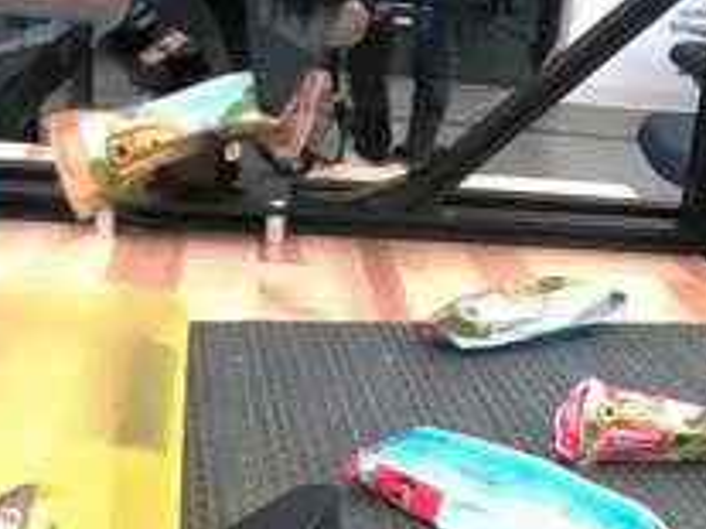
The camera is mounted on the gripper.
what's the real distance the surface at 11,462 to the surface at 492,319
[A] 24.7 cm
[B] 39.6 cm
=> A
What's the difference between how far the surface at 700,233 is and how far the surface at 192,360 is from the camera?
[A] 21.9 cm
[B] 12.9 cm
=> A
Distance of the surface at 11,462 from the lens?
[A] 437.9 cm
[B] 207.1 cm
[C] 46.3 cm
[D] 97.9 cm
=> C
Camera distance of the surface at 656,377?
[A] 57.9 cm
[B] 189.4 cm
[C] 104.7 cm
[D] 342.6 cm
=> A
